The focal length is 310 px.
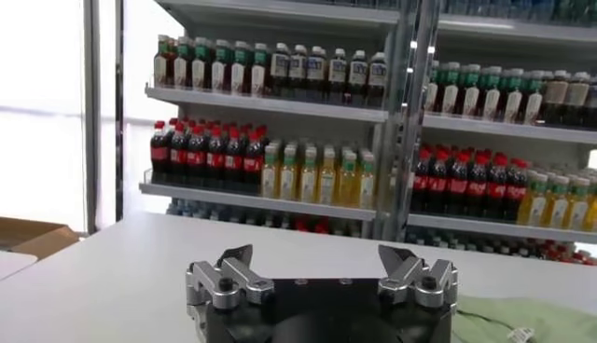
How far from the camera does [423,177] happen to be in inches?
43.71

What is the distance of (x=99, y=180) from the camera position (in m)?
1.889

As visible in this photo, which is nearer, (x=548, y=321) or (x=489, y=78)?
(x=548, y=321)

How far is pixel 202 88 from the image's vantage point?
3.732 ft

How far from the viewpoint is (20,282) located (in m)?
0.392

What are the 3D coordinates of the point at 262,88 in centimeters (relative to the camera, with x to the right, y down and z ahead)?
(-13.1, -32.0, 111.8)

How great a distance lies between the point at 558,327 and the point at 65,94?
2.346 meters

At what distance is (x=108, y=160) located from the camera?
1.889 m

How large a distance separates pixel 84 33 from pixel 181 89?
1073mm

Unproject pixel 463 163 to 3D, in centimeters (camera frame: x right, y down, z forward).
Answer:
(59.4, -4.6, 110.6)

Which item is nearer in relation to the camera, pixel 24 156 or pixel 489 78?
pixel 489 78

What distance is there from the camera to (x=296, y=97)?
1127 mm

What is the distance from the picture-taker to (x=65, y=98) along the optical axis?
72.10 inches

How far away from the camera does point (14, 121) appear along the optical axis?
1.872m

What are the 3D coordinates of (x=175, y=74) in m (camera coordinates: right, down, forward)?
(-0.452, -0.376, 1.129)

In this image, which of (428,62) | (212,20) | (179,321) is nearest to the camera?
(179,321)

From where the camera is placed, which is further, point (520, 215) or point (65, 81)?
point (65, 81)

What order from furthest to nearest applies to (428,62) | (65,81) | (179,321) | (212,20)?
(65,81) → (212,20) → (428,62) → (179,321)

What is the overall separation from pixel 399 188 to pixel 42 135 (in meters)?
2.123

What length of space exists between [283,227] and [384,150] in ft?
1.676

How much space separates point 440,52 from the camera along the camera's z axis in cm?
130.8

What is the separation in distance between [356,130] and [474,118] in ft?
1.683

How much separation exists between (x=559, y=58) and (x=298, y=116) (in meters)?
1.120
